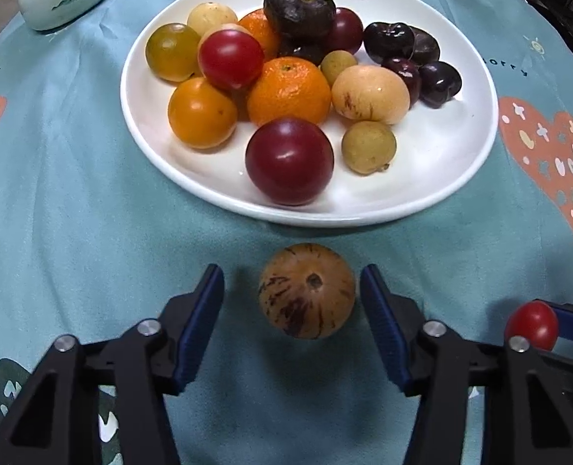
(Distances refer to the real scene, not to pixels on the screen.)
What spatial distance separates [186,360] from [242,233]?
0.273 ft

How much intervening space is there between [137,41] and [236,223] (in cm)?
14.7

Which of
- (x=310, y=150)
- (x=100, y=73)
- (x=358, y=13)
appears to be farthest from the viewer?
(x=358, y=13)

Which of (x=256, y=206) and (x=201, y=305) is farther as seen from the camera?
(x=256, y=206)

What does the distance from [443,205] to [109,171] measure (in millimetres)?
203

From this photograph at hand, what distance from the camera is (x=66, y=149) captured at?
0.531 feet

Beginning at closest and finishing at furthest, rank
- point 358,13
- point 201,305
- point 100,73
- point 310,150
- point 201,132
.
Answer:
1. point 201,305
2. point 310,150
3. point 201,132
4. point 100,73
5. point 358,13

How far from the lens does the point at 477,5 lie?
10.03 inches

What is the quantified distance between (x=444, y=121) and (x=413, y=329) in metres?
0.150

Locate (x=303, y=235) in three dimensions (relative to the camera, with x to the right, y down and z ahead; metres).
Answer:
(0.009, 0.002, 0.150)

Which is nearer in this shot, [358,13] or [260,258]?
[260,258]

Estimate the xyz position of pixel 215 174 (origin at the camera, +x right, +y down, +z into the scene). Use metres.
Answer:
(-0.037, -0.030, 0.150)

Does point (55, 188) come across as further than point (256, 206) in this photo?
Yes

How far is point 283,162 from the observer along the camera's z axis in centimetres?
11.8

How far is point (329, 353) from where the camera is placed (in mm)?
135

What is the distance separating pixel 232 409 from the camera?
12.4 cm

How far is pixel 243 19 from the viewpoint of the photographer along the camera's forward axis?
16.2 cm

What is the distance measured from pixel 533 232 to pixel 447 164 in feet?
0.308

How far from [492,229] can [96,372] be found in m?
0.208

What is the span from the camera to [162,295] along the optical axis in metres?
0.141

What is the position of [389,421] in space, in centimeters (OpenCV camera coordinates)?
(5.1, 9.7, 12.4)

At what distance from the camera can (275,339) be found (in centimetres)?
13.7

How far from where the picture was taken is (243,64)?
0.406 ft
